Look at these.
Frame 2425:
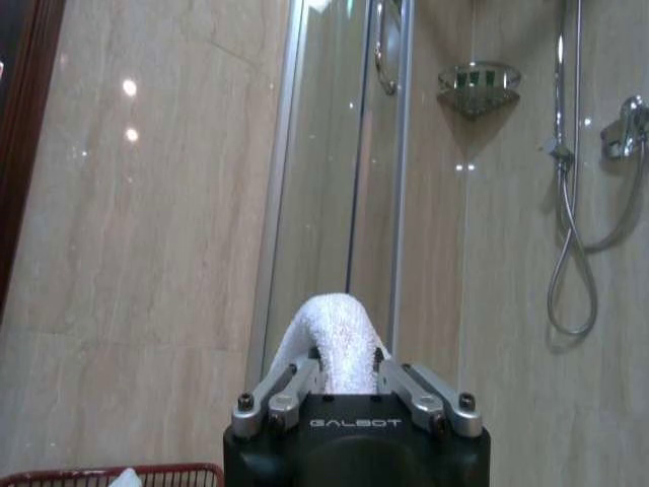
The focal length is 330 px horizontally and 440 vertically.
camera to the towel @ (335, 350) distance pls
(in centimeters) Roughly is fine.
18 cm
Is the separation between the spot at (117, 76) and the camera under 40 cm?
No
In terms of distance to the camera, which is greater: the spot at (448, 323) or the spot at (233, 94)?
The spot at (448, 323)
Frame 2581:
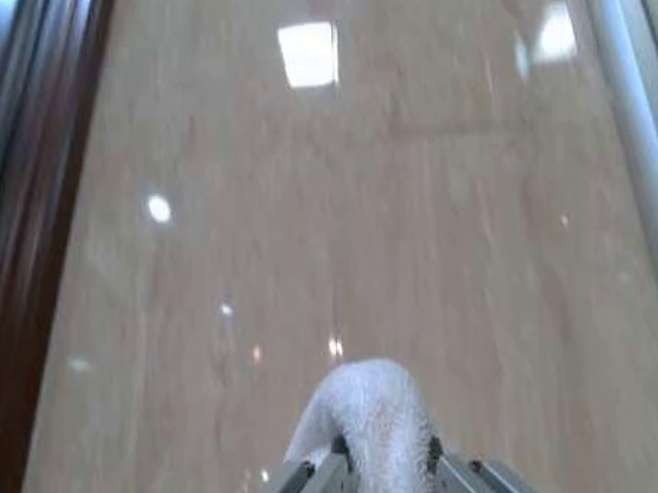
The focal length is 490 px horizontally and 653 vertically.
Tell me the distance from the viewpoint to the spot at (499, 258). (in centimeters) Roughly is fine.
38 cm
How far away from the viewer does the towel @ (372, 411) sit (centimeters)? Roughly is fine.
18 cm
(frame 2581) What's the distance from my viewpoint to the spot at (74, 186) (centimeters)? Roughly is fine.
45 cm
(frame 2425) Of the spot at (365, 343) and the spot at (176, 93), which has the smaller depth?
The spot at (365, 343)
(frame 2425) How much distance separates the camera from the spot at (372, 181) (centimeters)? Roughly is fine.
58 cm
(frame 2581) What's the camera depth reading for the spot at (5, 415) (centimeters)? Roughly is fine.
36 cm
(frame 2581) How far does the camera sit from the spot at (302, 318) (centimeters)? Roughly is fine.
38 cm
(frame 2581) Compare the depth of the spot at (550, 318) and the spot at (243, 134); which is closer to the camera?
The spot at (550, 318)
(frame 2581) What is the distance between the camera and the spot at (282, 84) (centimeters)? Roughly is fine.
47 cm
